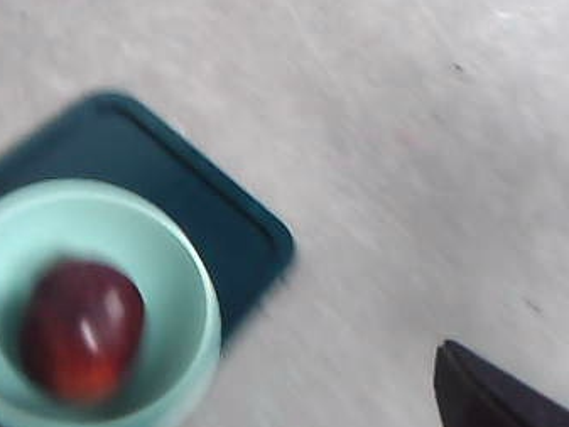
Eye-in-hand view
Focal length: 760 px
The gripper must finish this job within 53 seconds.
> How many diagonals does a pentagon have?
A pentagon has five diagonals.
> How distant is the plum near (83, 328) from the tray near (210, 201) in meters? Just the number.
0.138
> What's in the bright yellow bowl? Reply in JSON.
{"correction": "the bowl is pale mint green, not yellow", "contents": "a dark red, shiny, round fruit-like object"}
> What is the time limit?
The time limit is 53 seconds.
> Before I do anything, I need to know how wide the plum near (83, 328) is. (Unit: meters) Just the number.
0.056
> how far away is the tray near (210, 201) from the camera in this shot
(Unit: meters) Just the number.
0.462
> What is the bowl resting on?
A dark teal tray
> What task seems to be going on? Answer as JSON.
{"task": "likely picking up or placing a fruit-like object in a bowl"}
